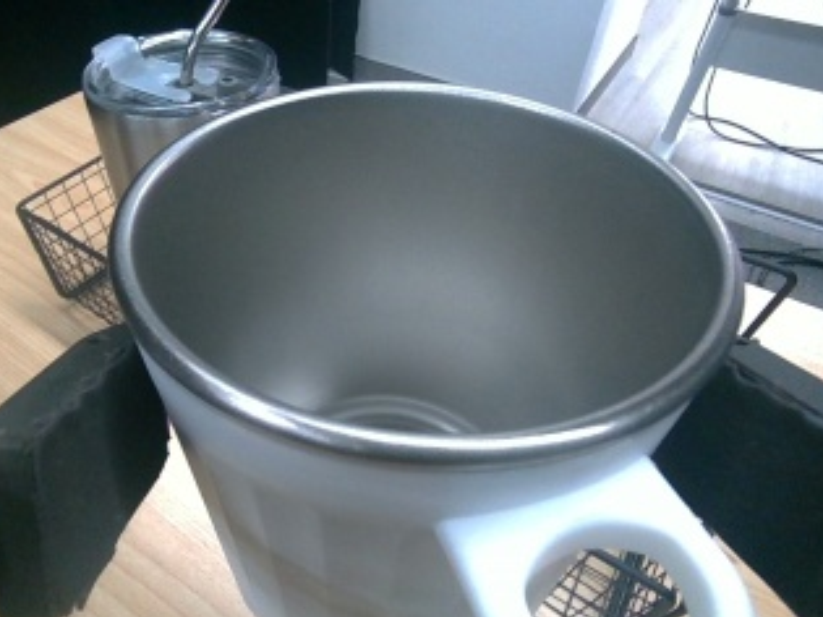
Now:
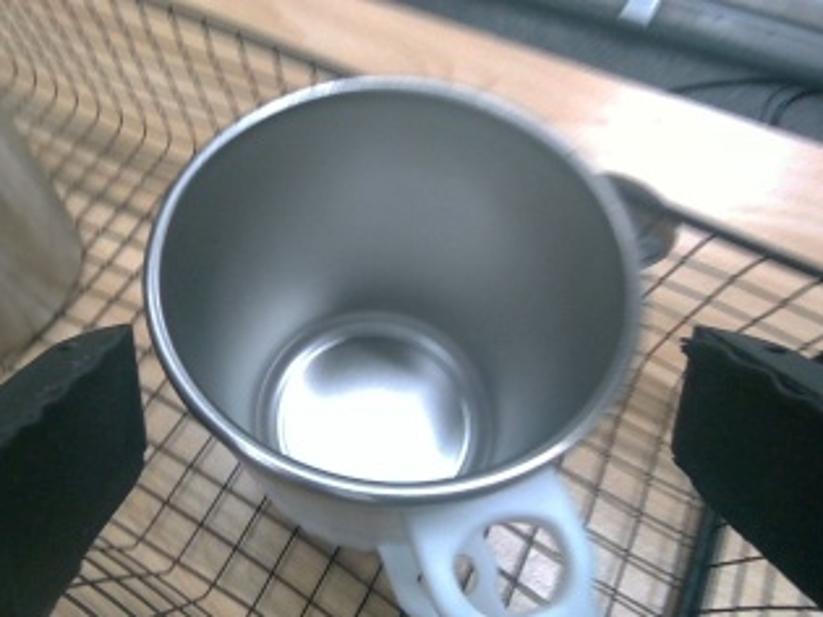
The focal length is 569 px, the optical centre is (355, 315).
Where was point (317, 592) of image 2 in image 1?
hidden
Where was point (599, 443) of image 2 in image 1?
hidden
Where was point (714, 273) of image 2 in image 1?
hidden
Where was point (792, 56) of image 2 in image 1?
[770, 232]
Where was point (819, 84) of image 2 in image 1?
[795, 256]
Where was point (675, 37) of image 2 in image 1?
hidden
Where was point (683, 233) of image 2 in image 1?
hidden
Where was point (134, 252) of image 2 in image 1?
hidden
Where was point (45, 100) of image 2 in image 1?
hidden
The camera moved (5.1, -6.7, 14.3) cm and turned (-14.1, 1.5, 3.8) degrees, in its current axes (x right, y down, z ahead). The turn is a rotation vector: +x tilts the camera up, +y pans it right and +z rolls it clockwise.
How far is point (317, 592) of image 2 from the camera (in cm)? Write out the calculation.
Match in image 1: hidden, so can't triangulate
Depth by eye: about 16.4 cm
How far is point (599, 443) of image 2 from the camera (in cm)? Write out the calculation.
Match in image 1: hidden, so can't triangulate
Depth by eye: about 18.6 cm
